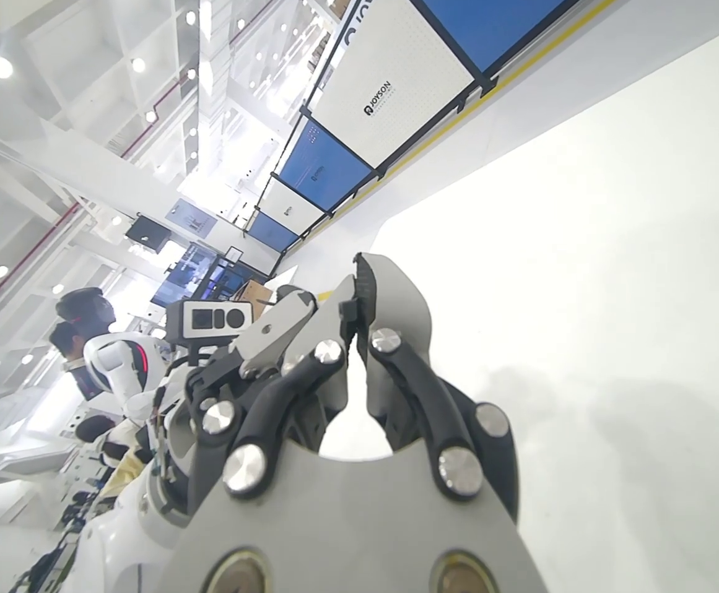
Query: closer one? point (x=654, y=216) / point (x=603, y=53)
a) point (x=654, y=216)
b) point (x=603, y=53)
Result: a
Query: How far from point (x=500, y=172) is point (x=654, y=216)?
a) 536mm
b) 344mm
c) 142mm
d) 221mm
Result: d
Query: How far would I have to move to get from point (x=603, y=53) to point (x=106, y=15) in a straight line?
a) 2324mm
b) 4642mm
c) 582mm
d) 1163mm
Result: b
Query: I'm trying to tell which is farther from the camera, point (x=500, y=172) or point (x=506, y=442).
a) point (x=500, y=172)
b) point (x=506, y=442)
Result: a
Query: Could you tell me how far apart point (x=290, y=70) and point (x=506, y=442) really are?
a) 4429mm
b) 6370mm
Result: b
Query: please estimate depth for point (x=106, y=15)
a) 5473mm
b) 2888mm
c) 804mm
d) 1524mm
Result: b
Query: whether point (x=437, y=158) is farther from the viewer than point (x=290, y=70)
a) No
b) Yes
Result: a
